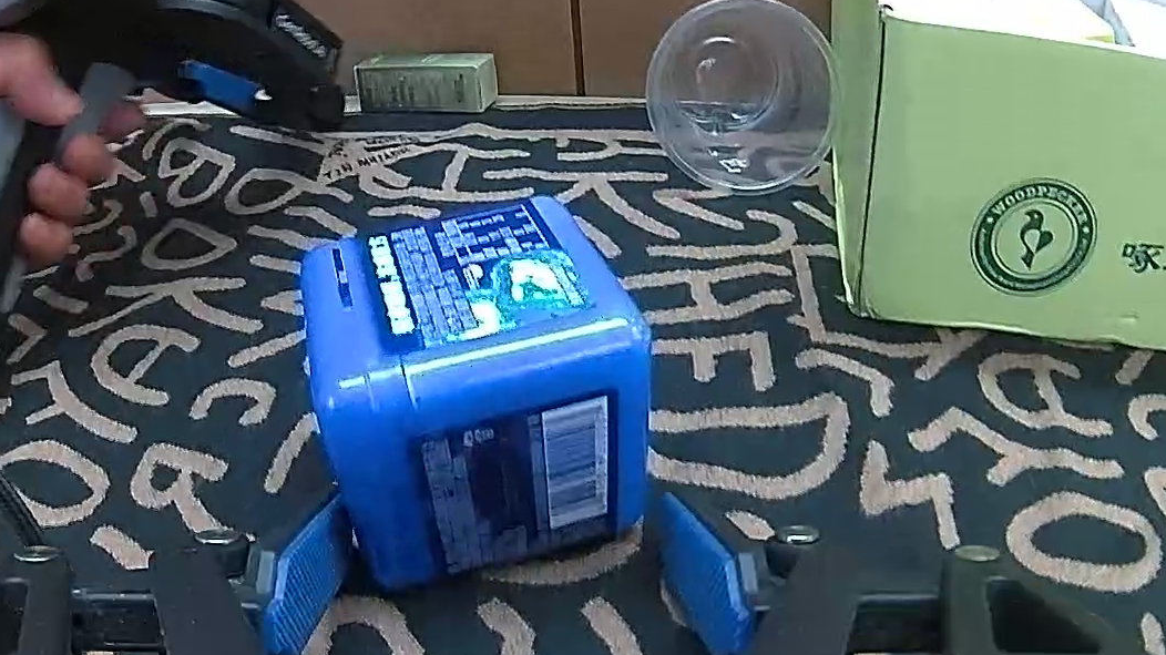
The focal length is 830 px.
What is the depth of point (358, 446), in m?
0.115
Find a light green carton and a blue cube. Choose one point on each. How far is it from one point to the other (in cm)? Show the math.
Light green carton: pixel (1101, 206), depth ≈ 17.0 cm
Blue cube: pixel (480, 406), depth ≈ 11.5 cm
Gap across the image ≈ 16.2 cm
Depth gap = 17.0 - 11.5 = 5.5 cm
Straight-line distance = √(gap across the image² + depth gap²) = √(16.2² + 5.5²) = 17.1 cm
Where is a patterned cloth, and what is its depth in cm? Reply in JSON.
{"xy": [1012, 472], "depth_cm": 16.4}
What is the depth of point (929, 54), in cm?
16.6
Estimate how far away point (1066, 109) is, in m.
0.160
